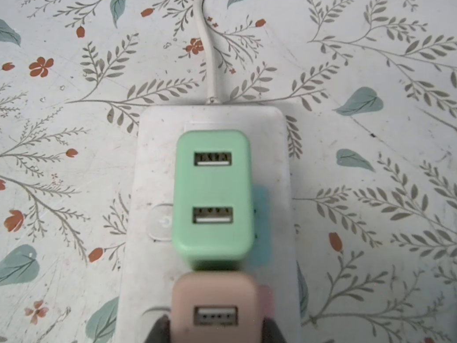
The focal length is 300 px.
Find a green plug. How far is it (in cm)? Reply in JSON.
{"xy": [212, 192], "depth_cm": 9.4}
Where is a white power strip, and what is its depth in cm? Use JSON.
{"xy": [148, 183], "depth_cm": 14.4}
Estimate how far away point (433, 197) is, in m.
0.170
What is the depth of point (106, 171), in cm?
17.9
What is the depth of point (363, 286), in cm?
15.4
